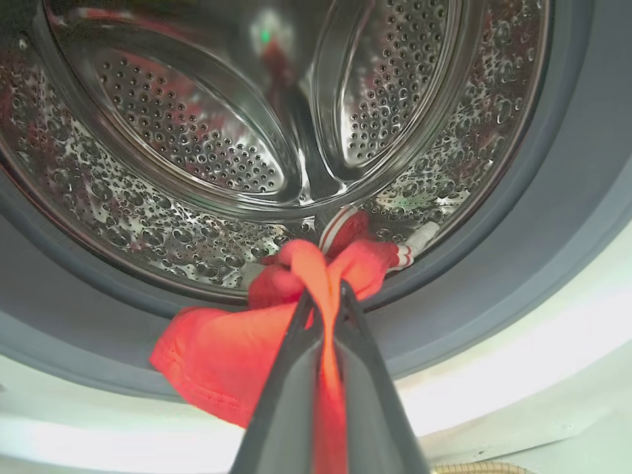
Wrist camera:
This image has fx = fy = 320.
**How far back from the lens is pixel (119, 359)?**
176 millimetres from the camera.

**What's the camera depth reading for the grey gasket near (561, 198)?**
It's 146 millimetres away.

**What's nearer the camera in this picture, pixel (450, 386) or pixel (606, 32)?**
The closer one is pixel (606, 32).

